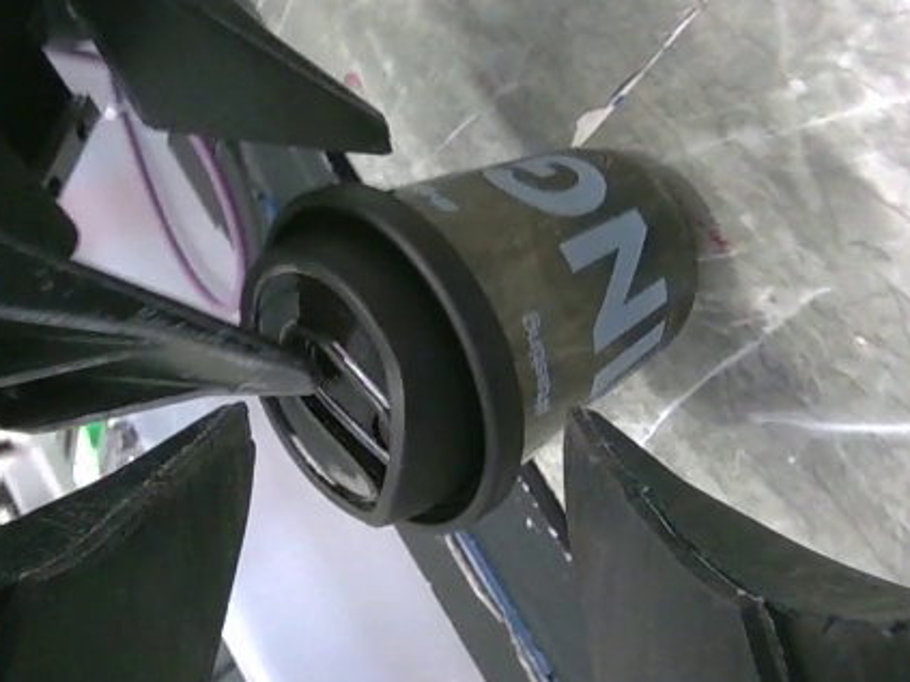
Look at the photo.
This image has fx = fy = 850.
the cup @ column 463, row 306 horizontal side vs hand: right
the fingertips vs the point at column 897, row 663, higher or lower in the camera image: higher
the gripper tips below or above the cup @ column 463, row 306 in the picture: below
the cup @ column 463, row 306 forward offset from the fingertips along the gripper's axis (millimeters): 31
